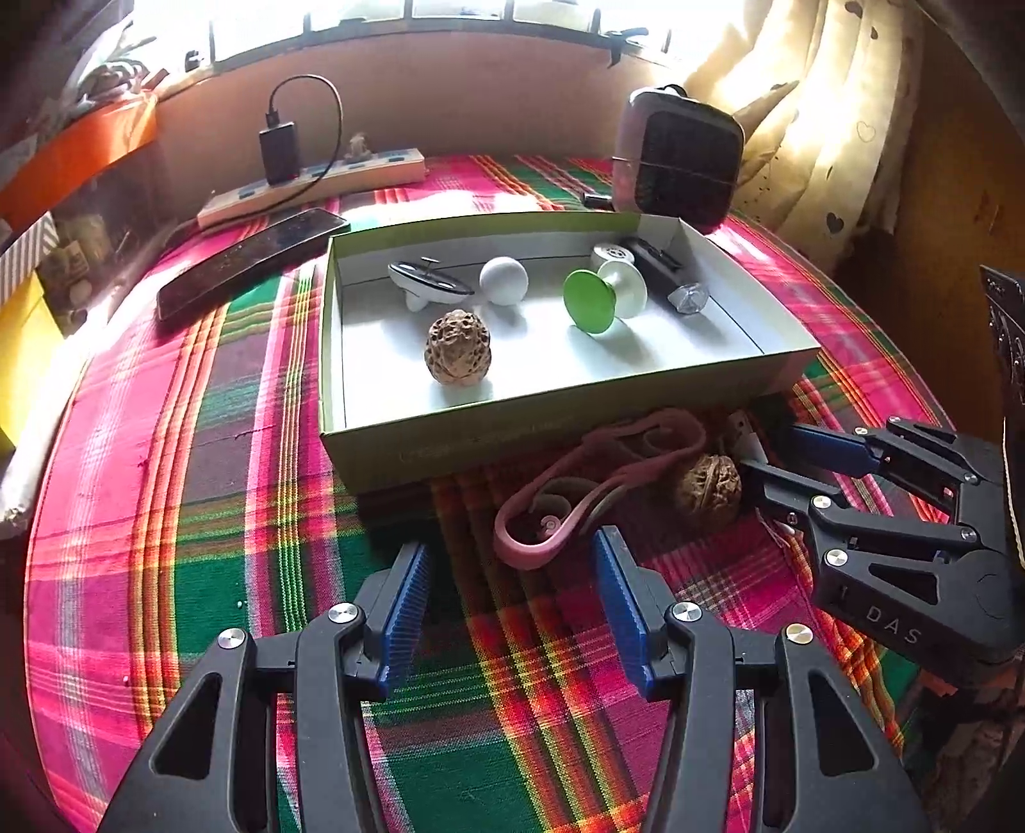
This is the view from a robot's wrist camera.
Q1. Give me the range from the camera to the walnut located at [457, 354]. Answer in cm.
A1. About 14.8 centimeters

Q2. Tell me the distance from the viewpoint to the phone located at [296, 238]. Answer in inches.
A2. About 9.2 inches

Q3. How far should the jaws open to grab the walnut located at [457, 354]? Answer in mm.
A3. About 25 millimeters

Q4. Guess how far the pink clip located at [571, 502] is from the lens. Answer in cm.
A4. About 13.4 centimeters

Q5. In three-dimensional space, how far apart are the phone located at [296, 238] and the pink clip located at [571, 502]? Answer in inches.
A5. About 10.4 inches

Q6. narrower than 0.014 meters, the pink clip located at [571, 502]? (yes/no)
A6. No

